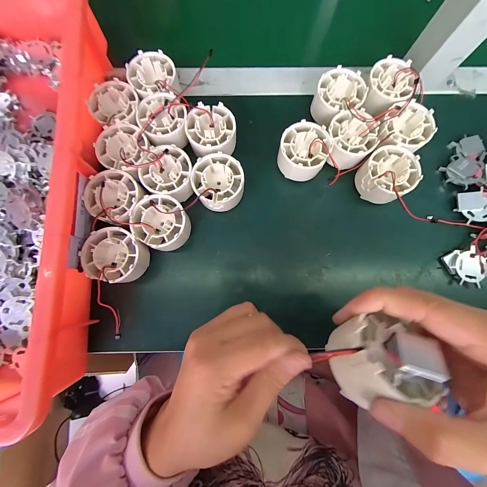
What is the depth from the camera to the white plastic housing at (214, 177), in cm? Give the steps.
Edges: (218, 152), (218, 212)
Real size across the view ≈ 6.2 cm
Size in the image = 212 - 152 = 60 px
Focal length ≈ 230 px
Depth = focal length × real size / size in the image = 230 × 6.2 / 60 = 23.8 cm
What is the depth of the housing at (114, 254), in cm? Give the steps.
Edges: (79, 254), (150, 254)
Real size across the view ≈ 6.9 cm
Size in the image = 150 - 79 = 71 px
Depth = focal length × real size / size in the image = 230 × 6.9 / 71 = 22.4 cm
